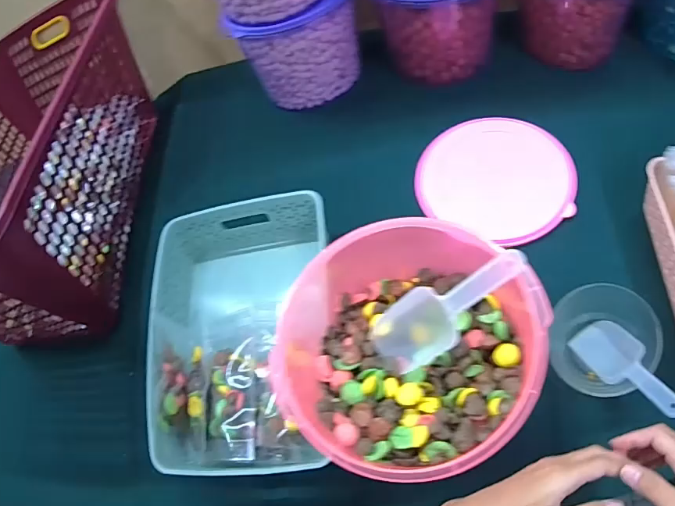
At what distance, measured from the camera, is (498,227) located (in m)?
0.546

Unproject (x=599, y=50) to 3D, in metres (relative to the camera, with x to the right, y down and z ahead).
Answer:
(0.386, -0.323, 0.614)

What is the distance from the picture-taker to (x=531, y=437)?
44.3 centimetres

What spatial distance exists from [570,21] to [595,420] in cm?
54.9

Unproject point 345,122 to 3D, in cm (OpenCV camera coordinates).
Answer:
(0.7, -21.0, 76.4)

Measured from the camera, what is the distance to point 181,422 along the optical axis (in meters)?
0.530

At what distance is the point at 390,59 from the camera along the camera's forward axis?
710 millimetres

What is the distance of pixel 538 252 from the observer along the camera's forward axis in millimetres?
531

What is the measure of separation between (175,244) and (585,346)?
52.4cm

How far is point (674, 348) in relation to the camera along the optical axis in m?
0.419

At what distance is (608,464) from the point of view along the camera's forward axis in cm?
26.8

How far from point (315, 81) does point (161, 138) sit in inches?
13.03

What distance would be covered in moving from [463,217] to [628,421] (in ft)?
1.005

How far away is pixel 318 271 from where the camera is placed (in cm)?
49.5

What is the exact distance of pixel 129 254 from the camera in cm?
72.3

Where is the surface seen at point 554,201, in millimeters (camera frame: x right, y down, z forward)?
(262, -65, 540)
